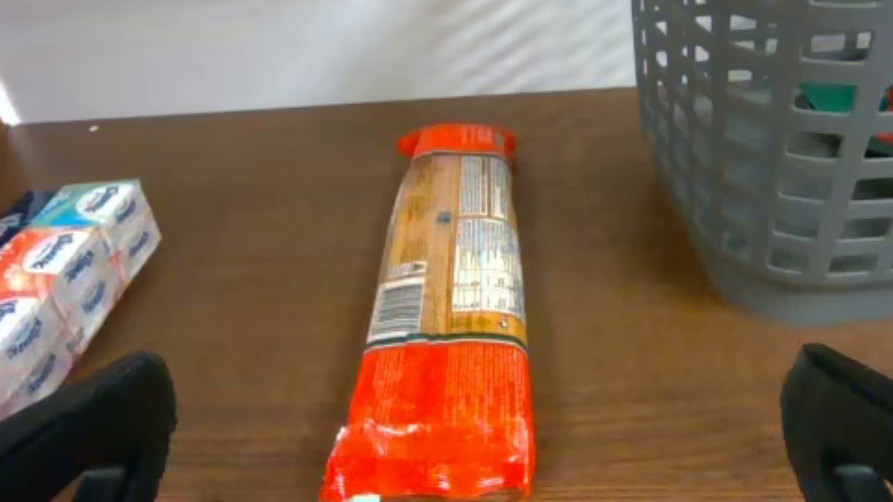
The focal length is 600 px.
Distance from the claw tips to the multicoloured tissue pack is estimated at 30.9 cm.
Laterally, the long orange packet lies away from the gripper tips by 2.2 cm to the left.
